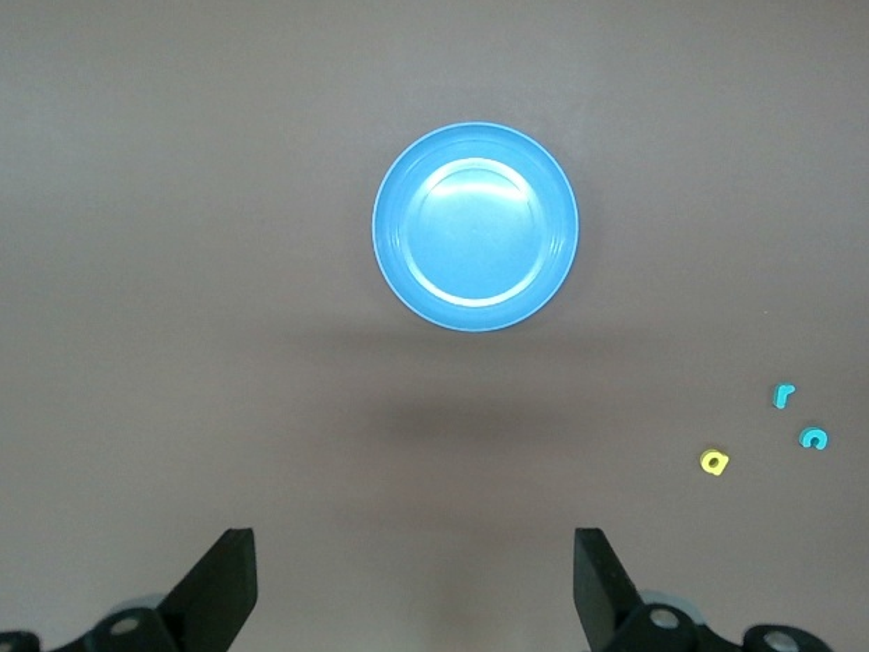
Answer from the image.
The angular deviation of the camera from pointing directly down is 12 degrees.
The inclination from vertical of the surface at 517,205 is 88 degrees.
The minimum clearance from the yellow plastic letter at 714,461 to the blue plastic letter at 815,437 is 7.3 cm.
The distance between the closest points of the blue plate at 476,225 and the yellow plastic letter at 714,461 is 24.0 cm.
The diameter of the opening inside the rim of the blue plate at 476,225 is 18.7 cm.
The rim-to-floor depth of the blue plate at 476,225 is 1.7 cm.
